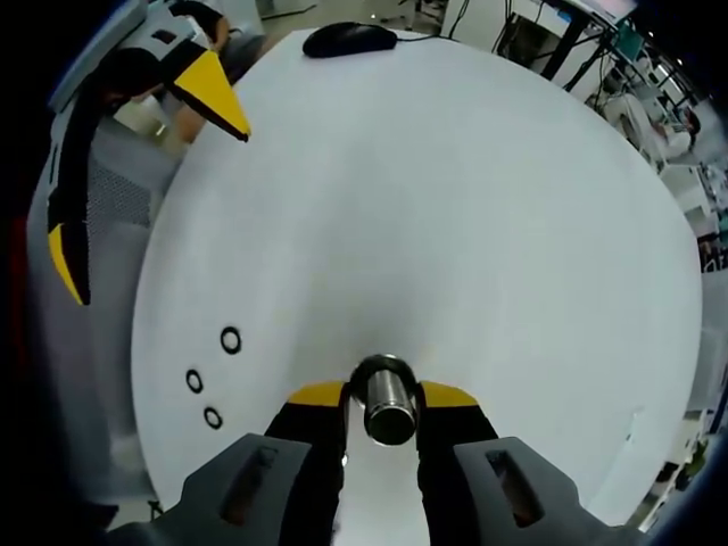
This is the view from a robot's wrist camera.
Along the camera's viewing axis, the spot at pixel [390, 142] is 0.16 m out.
Measured from the camera, the spot at pixel [342, 345] is 0.14 m away.
From the viewpoint of this photo, the spot at pixel [439, 127] is 0.17 m away.
The picture puts the spot at pixel [230, 360] at a depth of 0.14 m.
